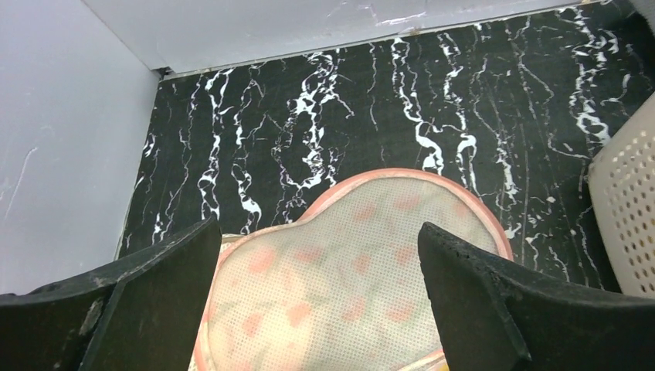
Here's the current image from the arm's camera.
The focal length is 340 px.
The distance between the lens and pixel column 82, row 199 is 0.414 m.
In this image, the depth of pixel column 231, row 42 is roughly 0.503 m.
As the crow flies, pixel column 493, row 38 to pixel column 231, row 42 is 0.367 m.
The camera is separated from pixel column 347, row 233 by 0.346 m.
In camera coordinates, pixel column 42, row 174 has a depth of 0.371 m.
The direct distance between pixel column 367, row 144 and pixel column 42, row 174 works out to 0.372 m.
